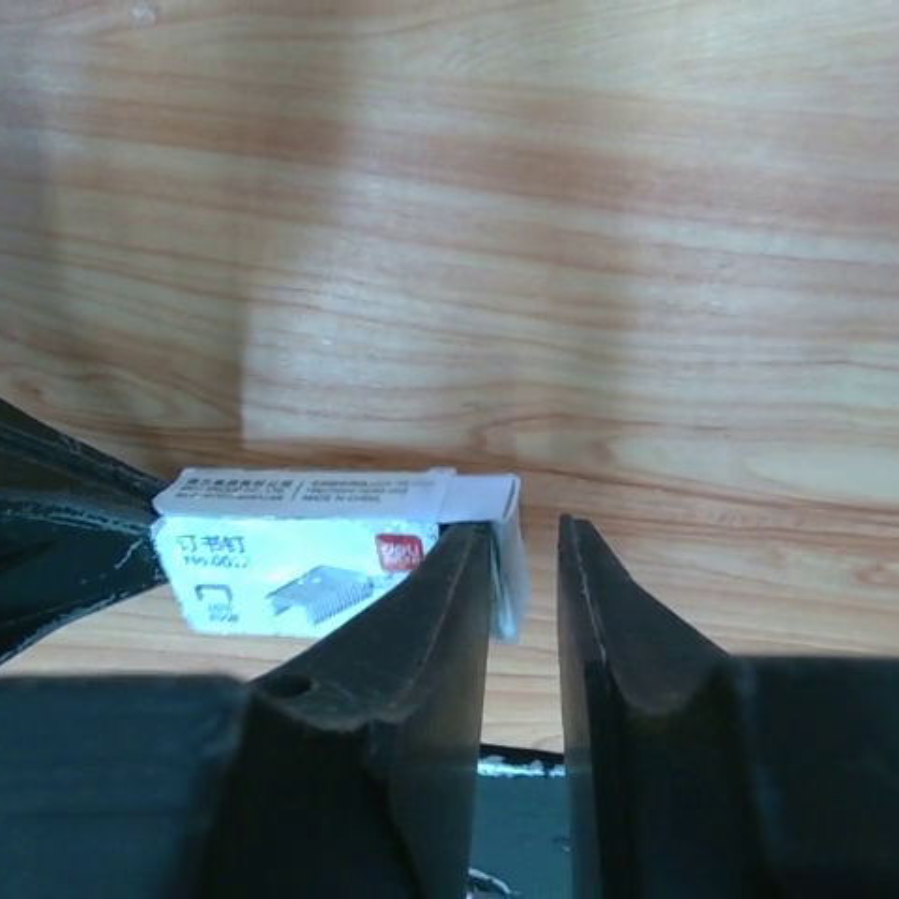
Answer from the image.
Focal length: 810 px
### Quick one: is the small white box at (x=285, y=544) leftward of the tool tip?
Yes

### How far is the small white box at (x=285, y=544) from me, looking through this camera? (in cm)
14.4 cm

